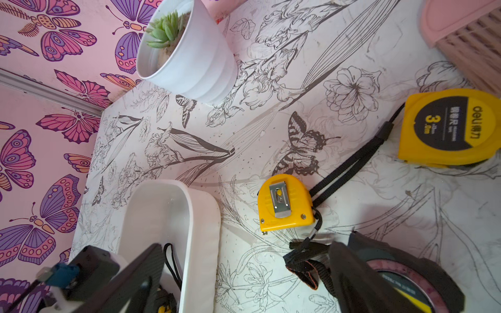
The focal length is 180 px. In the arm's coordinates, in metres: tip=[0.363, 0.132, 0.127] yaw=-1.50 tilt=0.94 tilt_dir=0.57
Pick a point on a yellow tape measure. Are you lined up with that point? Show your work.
Yellow tape measure: pixel (451, 126)
Where the gripper would land if it went straight down: (307, 236)
Gap right in the image ≈ 0.119 m
Gap up in the image ≈ 0.077 m
Image right, in the arm's axes = (cos(yaw), sin(yaw)) = (cos(-1.50), sin(-1.50)) = (0.071, -0.997)
Image up, in the arm's axes = (-sin(yaw), cos(yaw)) = (0.997, 0.071)
Move = gap right × image right + gap up × image up = 0.119 × (0.071, -0.997) + 0.077 × (0.997, 0.071) = (0.085, -0.113) m
New position = tip + move = (0.363, 0.132) + (0.085, -0.113) = (0.448, 0.019) m
Distance to move = √(0.085² + (-0.113)²) = 0.141 m
Lined up (within 0.02 m)? 0.141 ≥ 0.02, so no
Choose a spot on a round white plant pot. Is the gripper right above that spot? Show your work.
Round white plant pot: pixel (197, 74)
Where the gripper would land if it went straight down: (307, 236)
Gap right in the image ≈ -0.106 m
Gap up in the image ≈ 0.189 m
Image right, in the arm's axes = (cos(yaw), sin(yaw)) = (cos(-1.50), sin(-1.50)) = (0.071, -0.997)
Image up, in the arm's axes = (-sin(yaw), cos(yaw)) = (0.997, 0.071)
Move = gap right × image right + gap up × image up = -0.106 × (0.071, -0.997) + 0.189 × (0.997, 0.071) = (0.181, 0.119) m
New position = tip + move = (0.363, 0.132) + (0.181, 0.119) = (0.544, 0.251) m
Distance to move = √(0.181² + 0.119²) = 0.217 m
Lined up (within 0.02 m)? 0.217 ≥ 0.02, so no
